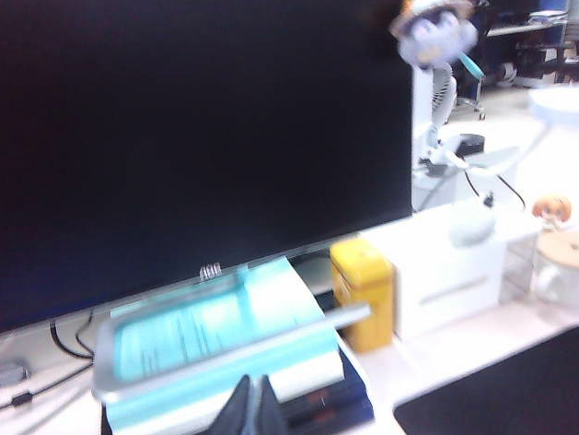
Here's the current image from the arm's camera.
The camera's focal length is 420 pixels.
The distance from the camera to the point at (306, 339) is 0.487 m.
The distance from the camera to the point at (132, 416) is 0.430 m.
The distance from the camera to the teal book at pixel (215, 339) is 0.501 m.
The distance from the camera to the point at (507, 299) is 0.662 m.
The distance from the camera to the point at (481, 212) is 0.592 m.
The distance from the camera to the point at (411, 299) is 0.580 m.
